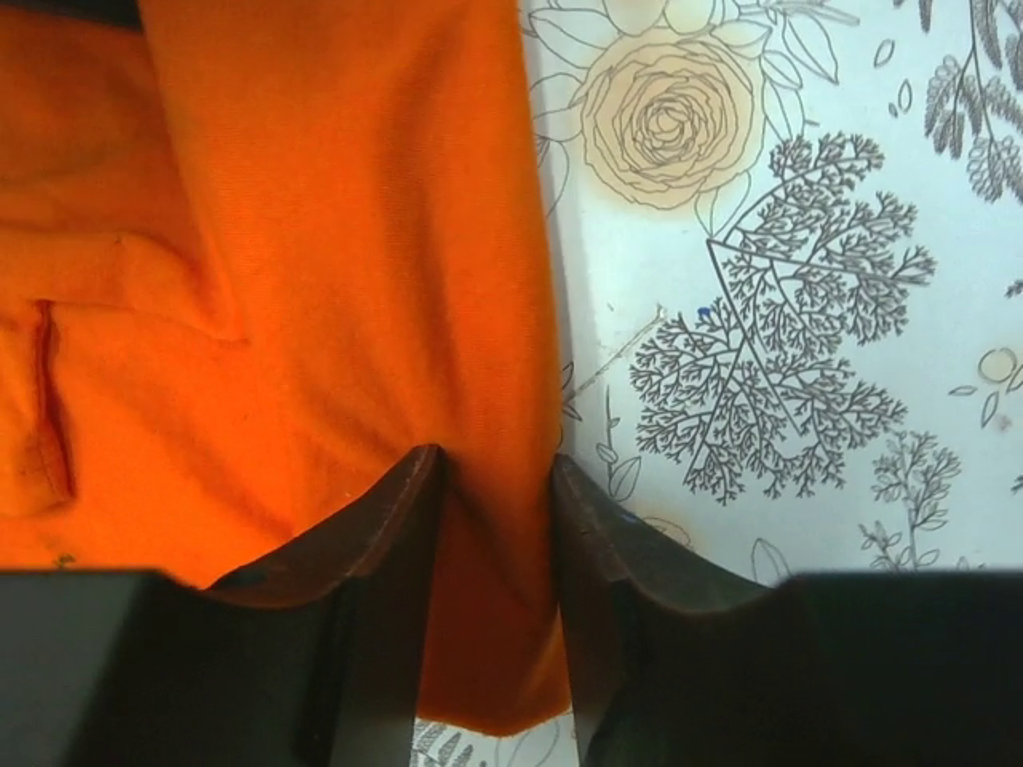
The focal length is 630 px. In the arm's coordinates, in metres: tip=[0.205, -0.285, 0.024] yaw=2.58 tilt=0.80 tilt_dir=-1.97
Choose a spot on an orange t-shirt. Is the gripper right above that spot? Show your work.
Orange t-shirt: at (275, 270)
Where the gripper would land: (493, 465)
Error right in the image ≈ -0.052 m
Error up in the image ≈ 0.045 m
Image right, in the arm's axes = (cos(yaw), sin(yaw)) = (cos(2.58), sin(2.58)) = (-0.846, 0.533)
Image up, in the arm's axes = (-sin(yaw), cos(yaw)) = (-0.533, -0.846)
Move = error right × image right + error up × image up = -0.052 × (-0.846, 0.533) + 0.045 × (-0.533, -0.846) = (0.020, -0.066) m
Goal = tip + move = (0.205, -0.285) + (0.020, -0.066) = (0.225, -0.351) m
Distance to move = √(0.020² + (-0.066)²) = 0.069 m
Lined up (within 0.02 m)? 0.069 ≥ 0.02, so no
